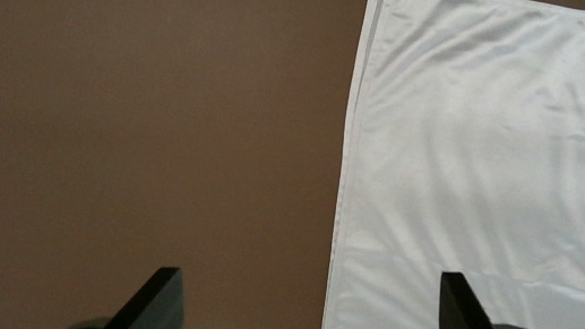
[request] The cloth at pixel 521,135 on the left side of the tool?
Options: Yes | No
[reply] No
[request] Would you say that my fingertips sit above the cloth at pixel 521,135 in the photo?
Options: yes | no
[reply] no
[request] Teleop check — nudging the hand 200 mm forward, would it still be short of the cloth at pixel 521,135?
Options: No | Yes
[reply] Yes
